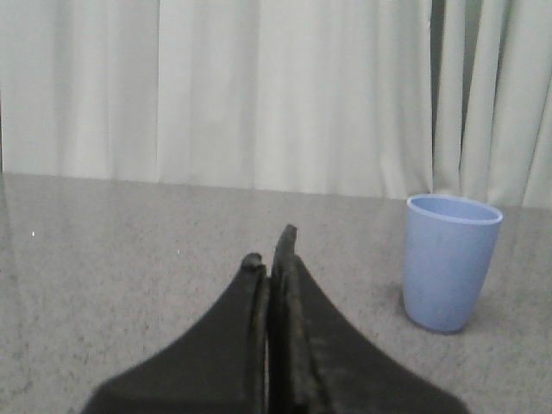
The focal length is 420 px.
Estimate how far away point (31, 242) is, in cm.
50.4
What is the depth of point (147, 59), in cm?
73.9
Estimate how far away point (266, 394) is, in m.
0.099
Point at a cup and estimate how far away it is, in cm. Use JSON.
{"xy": [448, 261], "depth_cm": 35.3}
